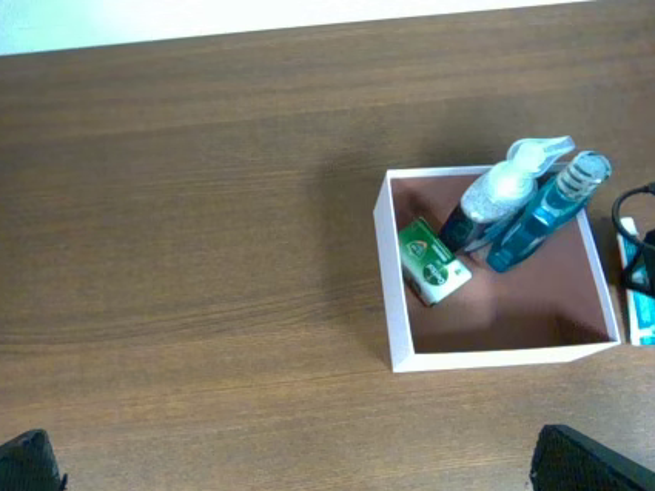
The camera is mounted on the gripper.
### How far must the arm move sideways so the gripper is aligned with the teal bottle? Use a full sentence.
I need to move sideways to line up with the teal bottle, and the move is 9.0 in right.

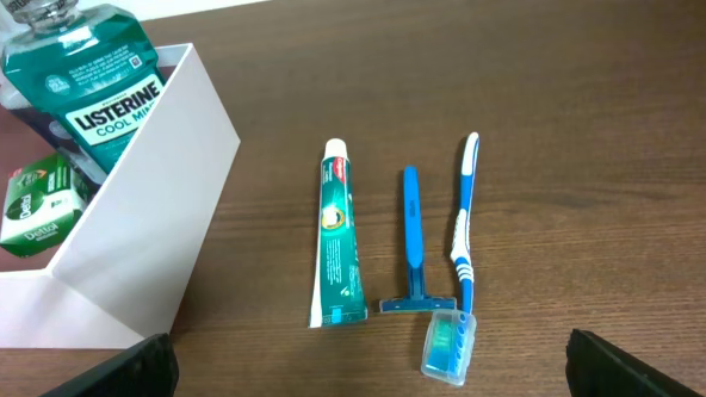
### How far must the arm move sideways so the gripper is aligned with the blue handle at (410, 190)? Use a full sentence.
I need to move sideways to line up with the blue handle at (410, 190), and the move is 1.3 in right.

